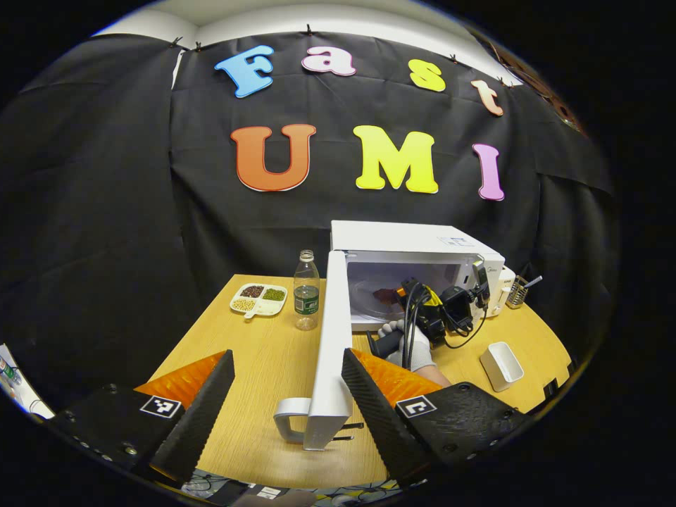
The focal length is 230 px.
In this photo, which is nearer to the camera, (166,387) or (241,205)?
(166,387)

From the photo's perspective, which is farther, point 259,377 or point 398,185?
point 398,185

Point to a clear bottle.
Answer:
(306, 290)

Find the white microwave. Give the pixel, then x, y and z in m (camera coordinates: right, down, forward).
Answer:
(415, 243), at (0.176, -0.026, 0.485)

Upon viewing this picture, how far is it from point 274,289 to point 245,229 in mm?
290

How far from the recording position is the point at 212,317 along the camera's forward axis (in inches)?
20.56

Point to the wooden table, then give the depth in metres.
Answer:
[260,366], 0.391 metres

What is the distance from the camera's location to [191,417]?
5.4 centimetres

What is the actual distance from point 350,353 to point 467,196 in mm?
969

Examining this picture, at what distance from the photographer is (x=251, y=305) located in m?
0.583

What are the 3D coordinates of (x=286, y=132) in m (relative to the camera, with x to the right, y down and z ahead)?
(-0.164, -0.506, 0.702)

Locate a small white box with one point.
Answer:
[501, 365]

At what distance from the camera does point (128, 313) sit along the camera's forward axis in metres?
0.527

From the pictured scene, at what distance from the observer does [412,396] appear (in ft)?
0.283

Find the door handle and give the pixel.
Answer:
(296,421)

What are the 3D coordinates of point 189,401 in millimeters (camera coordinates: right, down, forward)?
(-63, 79, 65)

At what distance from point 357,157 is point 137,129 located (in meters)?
0.833

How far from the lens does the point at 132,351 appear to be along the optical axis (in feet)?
1.716

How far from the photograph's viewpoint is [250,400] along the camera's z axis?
0.993 ft

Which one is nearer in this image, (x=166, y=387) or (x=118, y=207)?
(x=166, y=387)

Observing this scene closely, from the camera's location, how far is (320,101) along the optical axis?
2.235 ft

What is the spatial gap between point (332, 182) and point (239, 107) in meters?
0.502
